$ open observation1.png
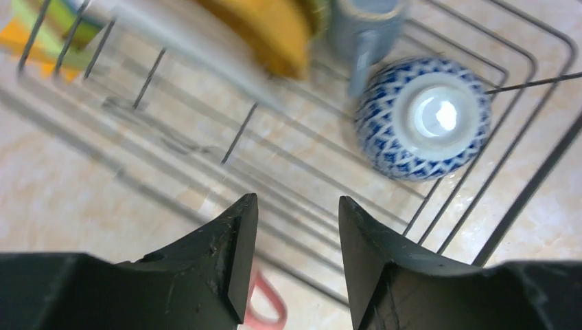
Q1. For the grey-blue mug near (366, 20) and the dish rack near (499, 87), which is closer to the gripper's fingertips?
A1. grey-blue mug

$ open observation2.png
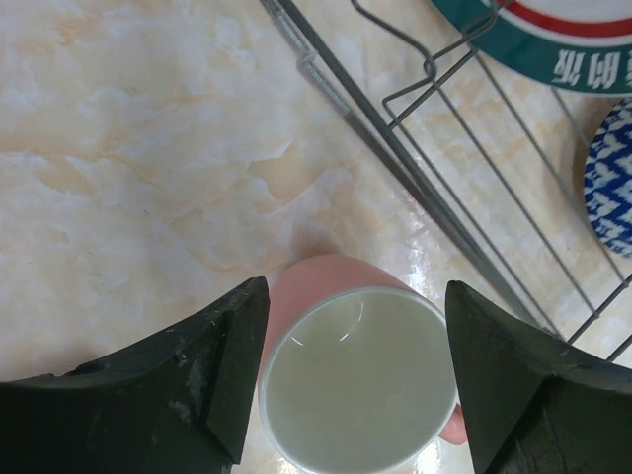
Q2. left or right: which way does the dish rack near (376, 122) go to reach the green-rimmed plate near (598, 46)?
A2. right

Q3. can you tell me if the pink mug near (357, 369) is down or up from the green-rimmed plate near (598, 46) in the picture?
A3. down

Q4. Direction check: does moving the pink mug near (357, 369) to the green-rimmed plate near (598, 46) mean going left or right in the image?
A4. right

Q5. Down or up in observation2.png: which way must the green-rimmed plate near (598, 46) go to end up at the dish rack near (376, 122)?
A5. down

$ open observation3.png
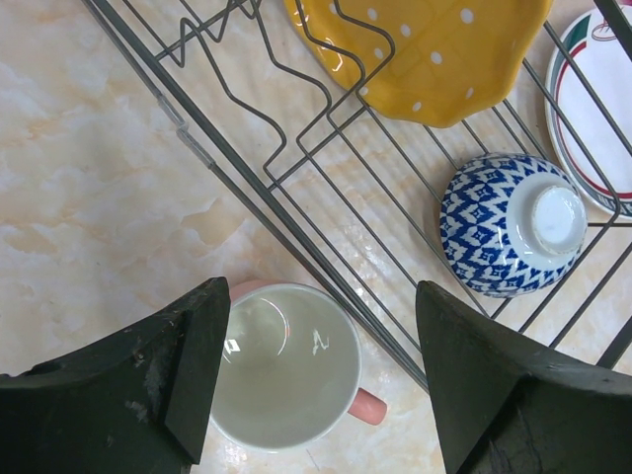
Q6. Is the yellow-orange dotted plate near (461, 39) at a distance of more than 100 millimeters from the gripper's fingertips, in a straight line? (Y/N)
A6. Y

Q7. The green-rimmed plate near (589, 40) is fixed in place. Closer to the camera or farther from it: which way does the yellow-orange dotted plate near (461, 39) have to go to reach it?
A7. farther

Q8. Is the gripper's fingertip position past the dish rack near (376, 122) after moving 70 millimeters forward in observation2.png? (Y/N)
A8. N

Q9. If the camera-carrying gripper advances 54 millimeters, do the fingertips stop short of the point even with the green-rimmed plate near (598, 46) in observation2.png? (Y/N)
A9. Y

